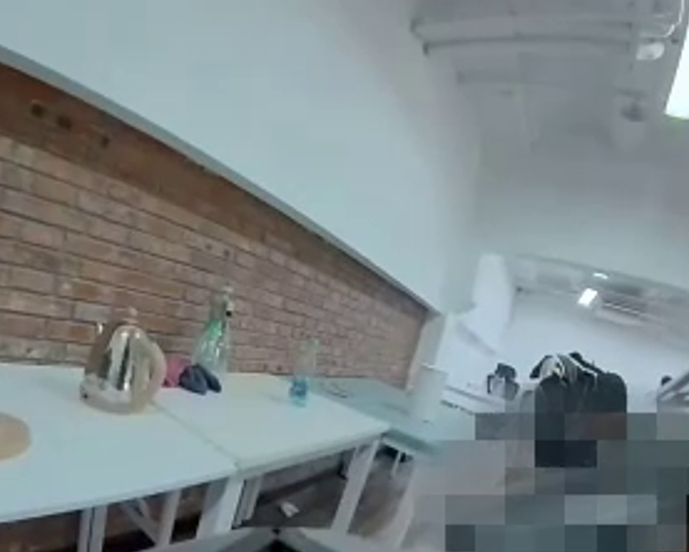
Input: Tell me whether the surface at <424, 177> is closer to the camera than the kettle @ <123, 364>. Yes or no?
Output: no
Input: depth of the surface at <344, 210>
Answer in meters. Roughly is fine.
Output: It's about 1.75 meters away.
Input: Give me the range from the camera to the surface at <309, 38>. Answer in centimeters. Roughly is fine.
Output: The depth is 138 centimeters.
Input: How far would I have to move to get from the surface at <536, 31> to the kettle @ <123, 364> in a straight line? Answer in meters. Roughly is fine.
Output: I get 2.60 meters.
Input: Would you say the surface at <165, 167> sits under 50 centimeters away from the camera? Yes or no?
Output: no
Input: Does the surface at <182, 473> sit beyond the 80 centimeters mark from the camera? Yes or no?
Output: no
